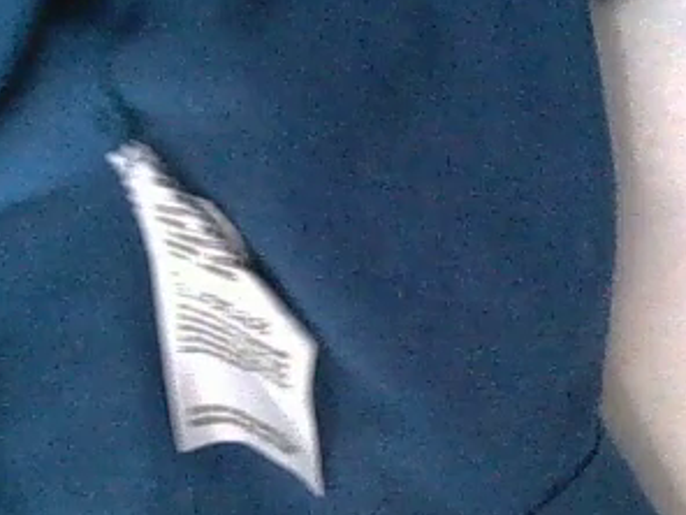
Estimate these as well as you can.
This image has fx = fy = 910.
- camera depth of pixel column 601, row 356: 14 cm
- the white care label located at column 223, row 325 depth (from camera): 16 cm
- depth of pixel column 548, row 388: 14 cm
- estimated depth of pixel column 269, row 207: 14 cm
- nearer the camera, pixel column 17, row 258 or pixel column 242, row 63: pixel column 242, row 63
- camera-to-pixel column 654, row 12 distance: 14 cm
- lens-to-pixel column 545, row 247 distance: 14 cm
